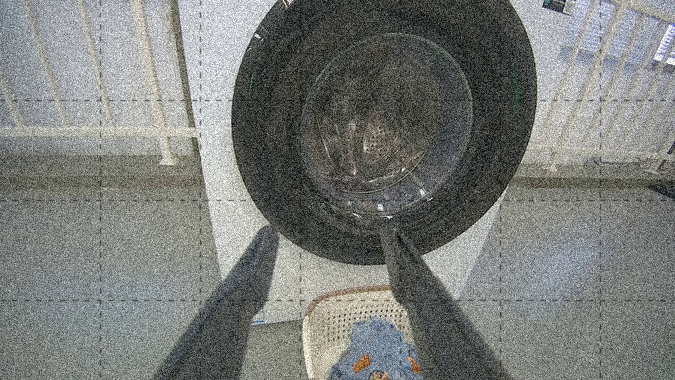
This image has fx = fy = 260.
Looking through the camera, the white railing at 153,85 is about 101.9 cm away.
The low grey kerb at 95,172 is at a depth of 107.3 cm.
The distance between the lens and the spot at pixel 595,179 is 155.3 cm.
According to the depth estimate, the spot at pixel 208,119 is 36.2 cm from the camera.
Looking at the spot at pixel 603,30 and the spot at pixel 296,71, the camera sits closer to the spot at pixel 296,71.
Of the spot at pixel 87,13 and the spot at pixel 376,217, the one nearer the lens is the spot at pixel 376,217.
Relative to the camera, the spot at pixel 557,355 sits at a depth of 57.3 cm.
